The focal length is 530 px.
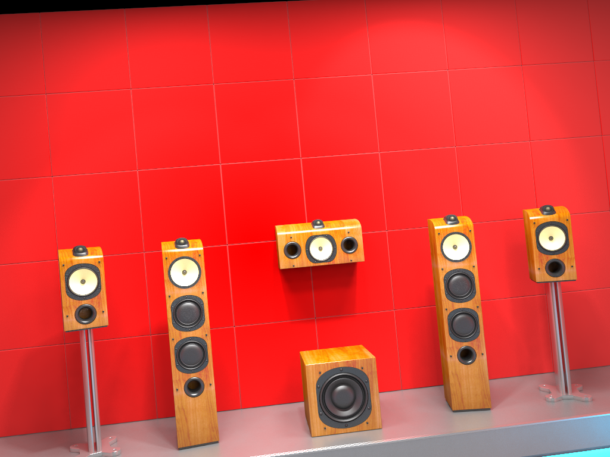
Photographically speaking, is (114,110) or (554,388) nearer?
(554,388)

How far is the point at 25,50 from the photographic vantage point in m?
3.17

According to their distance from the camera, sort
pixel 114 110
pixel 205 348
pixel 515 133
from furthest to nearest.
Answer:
pixel 515 133 > pixel 114 110 > pixel 205 348

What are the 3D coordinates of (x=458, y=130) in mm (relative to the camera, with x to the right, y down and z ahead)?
(986, -634, 3395)

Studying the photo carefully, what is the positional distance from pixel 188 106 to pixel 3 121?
1090 mm

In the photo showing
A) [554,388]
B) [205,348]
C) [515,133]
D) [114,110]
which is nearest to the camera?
[205,348]

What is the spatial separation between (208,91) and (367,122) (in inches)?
39.8

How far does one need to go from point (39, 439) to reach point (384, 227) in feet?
7.72

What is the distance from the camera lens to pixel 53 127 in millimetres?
3168

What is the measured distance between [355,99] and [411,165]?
552mm

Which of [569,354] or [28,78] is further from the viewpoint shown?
[569,354]

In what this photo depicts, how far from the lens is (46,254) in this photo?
10.3 feet

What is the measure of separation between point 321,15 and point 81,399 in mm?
2765

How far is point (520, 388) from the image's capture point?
3.12m

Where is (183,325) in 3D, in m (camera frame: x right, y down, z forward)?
(-0.61, 0.49, 2.65)

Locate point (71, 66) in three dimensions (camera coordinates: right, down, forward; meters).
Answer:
(-1.41, -0.98, 3.19)

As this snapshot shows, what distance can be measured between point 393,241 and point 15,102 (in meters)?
2.44

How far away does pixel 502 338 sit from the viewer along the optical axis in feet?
11.0

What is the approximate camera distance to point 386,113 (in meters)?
3.36

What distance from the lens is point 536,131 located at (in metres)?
3.44

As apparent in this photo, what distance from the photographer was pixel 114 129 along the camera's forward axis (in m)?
3.20

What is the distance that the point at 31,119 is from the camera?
3.16 metres

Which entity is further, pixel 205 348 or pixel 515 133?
pixel 515 133
